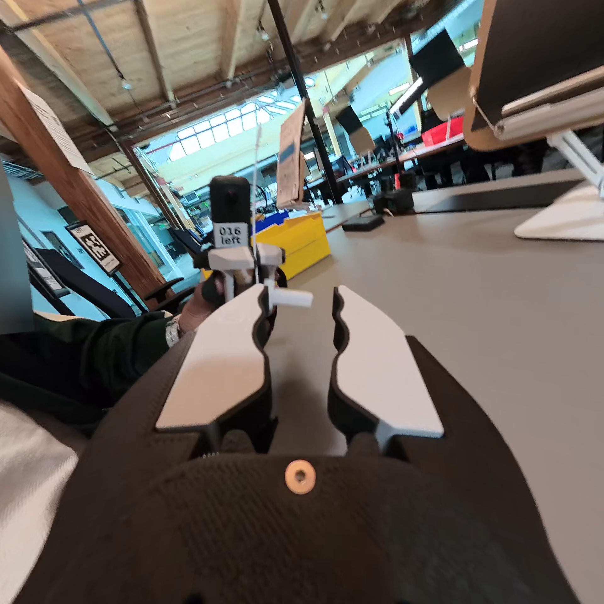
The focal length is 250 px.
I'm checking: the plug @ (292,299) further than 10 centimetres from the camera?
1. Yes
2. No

1.

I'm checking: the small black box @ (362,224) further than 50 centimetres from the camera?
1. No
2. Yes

2.

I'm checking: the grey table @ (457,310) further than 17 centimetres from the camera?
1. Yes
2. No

1.

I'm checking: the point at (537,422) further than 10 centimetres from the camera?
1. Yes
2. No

1.

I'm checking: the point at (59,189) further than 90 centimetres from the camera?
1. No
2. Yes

2.

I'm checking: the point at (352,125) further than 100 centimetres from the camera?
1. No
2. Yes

2.

